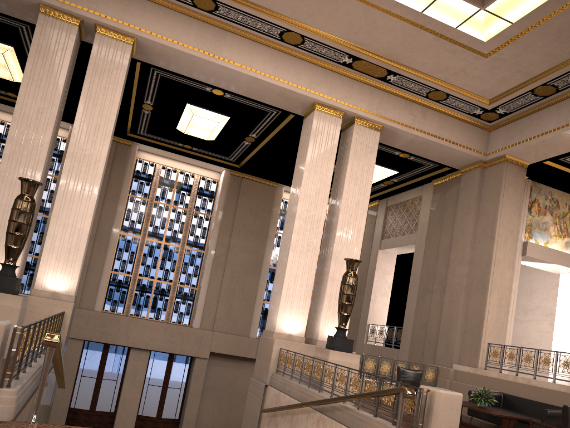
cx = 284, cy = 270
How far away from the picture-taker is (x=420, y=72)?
1091 centimetres

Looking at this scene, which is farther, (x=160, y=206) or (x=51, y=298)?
(x=160, y=206)

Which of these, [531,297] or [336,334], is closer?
[336,334]

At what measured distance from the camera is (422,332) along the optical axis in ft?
45.1

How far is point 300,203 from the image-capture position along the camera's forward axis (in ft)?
35.8

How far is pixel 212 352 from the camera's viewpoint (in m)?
17.1

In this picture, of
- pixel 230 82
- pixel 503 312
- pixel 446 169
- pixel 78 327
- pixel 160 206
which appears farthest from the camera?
pixel 160 206

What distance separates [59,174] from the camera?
15.5m

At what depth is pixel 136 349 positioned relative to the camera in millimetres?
15810

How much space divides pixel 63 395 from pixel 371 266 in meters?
10.8

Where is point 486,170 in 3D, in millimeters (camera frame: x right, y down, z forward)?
(5213, -2569, 12669)

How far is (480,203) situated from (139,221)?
35.6ft

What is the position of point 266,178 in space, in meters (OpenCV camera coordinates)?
(-0.65, -3.29, 17.49)

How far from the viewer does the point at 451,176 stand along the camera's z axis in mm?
13967

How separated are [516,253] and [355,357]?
20.9 feet

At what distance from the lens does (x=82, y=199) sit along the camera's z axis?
935cm

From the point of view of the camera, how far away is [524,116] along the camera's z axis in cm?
1166

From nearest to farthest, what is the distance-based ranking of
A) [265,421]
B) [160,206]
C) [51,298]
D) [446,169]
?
1. [51,298]
2. [265,421]
3. [446,169]
4. [160,206]

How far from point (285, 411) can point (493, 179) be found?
793cm

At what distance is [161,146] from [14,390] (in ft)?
43.7

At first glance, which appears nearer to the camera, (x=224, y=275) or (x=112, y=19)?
(x=112, y=19)

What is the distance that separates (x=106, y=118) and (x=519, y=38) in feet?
26.3

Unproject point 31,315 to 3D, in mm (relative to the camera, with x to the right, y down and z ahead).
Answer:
(-4495, 793, 8695)
